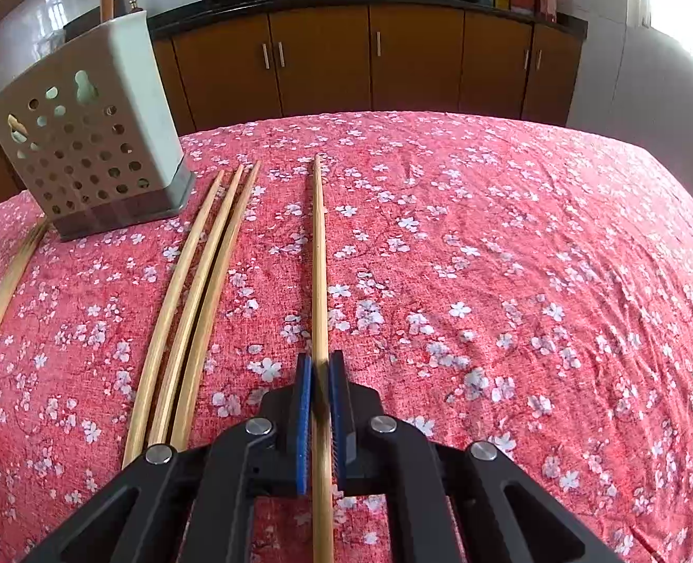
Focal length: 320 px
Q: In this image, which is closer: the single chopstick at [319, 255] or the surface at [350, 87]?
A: The single chopstick at [319, 255] is closer.
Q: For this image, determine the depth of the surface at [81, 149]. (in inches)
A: 6 inches from the camera.
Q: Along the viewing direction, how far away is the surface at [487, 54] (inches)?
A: 42 inches or so.
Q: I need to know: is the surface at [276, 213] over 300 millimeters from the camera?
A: no
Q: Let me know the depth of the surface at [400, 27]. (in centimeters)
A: Roughly 97 centimeters.
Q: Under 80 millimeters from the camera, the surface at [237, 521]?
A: yes
